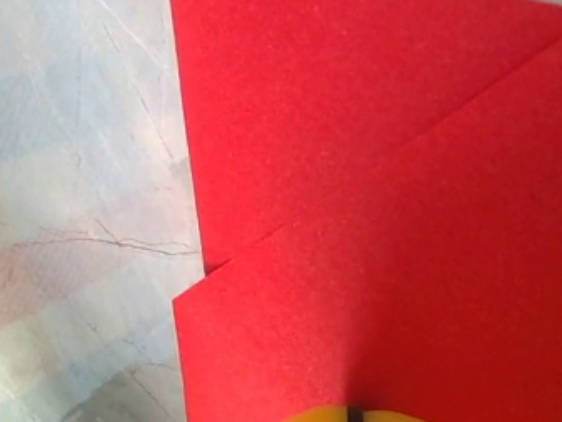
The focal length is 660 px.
[request] distance from camera to point (519, 227) (inches)? Roughly is fine. Tell me briefly.
[reply] Around 2 inches.
[request] What's the camera's distance to point (199, 119) (inches)? Roughly is fine. Tell me briefly.
[reply] About 4 inches from the camera.
[request] In this picture, how far from the camera is point (286, 227) (inches)? Roughly is fine. Answer in a sentence.
[reply] The camera is 3 inches from point (286, 227).
[request] What's the depth to point (307, 110) (inches)? Roughly is fine. Tell me briefly.
[reply] About 3 inches from the camera.
[request] Using depth, how far is point (307, 110) from point (199, 119) (inches)? Roughly is fine. Answer in a sentence.
[reply] The distance is about 1 inch.
